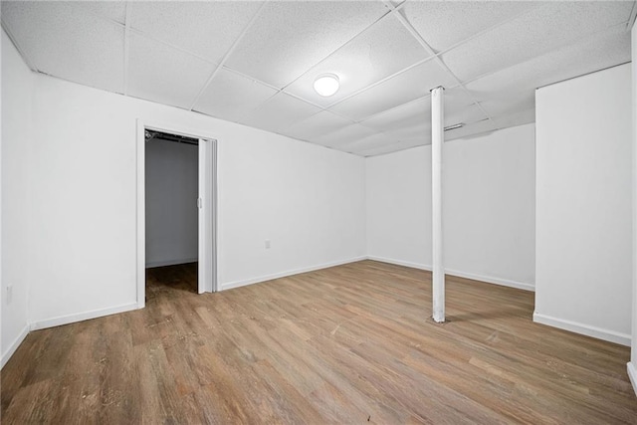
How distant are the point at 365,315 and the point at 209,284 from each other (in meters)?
2.06

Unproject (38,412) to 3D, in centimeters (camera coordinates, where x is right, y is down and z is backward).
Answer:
(-145, 104, -124)

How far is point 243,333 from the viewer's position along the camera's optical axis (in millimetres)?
2088

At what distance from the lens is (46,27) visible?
1.58 meters

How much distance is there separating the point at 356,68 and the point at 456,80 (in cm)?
97

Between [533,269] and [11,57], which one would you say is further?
[533,269]

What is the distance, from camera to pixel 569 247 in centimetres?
214

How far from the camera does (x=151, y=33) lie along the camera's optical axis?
1649 mm

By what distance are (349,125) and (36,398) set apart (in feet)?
12.2

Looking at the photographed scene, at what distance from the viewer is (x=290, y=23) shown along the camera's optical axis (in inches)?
62.1

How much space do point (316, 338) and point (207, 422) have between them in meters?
0.96

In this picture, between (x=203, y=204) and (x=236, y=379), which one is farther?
(x=203, y=204)

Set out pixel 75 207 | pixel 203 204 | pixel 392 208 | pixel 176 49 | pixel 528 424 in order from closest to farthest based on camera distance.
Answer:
pixel 528 424
pixel 176 49
pixel 75 207
pixel 203 204
pixel 392 208

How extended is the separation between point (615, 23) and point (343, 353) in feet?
9.41

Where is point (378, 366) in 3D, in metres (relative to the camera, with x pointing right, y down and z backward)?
(0.41, 1.06, -1.65)

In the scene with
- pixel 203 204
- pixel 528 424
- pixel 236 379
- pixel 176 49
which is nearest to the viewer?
pixel 528 424

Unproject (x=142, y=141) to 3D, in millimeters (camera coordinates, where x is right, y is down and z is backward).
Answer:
(-1906, -767, -2607)

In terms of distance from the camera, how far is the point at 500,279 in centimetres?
352

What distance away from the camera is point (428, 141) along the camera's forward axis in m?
4.11

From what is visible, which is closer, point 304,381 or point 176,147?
point 304,381

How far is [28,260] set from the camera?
6.63ft

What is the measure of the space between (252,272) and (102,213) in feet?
6.08

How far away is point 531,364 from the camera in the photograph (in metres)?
1.66
